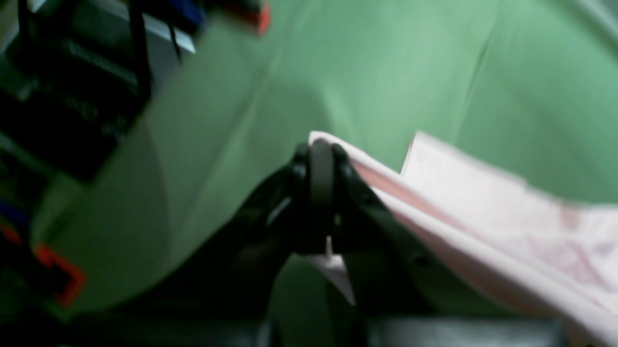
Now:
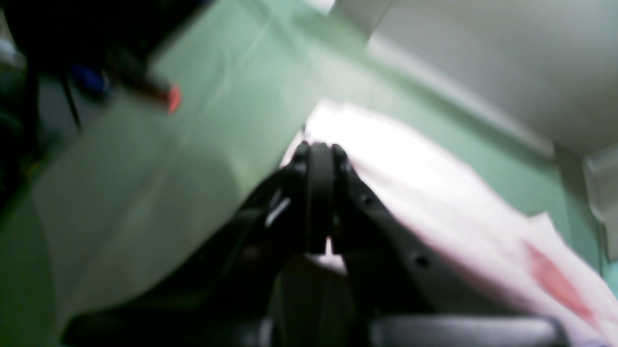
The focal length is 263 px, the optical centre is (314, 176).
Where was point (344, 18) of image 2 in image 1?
out of view
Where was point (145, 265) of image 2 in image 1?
[241, 198]
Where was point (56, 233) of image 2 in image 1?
[167, 163]
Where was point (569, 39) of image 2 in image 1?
out of view
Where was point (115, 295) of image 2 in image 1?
[215, 223]
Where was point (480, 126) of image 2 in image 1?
out of view
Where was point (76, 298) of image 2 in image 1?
[184, 221]
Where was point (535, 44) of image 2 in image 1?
out of view
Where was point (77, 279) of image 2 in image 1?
[185, 205]
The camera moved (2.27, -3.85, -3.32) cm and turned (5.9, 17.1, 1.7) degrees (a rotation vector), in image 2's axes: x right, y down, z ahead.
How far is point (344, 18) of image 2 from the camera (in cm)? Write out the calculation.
In image 1: out of view, so can't triangulate
Estimated depth ≈ 58.7 cm
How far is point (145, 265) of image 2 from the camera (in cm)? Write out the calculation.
In image 1: (241, 198)
Lens distortion: small
Corrected for the turn = (241, 198) rotated by (-5.9, -17.1, -1.7) degrees = (145, 235)
Disparity in y = 235 - 265 = -30 px
Pixels from centre = 235 - 176 = 59 px
Depth = (focal length · move down - pixels from centre · move ahead) / disparity = (263 · (-3.85) - 59 · (-3.32)) / (-30) = (-1012.55 - (-195.88)) / (-30) = -816.67 / (-30) = 27.2 cm
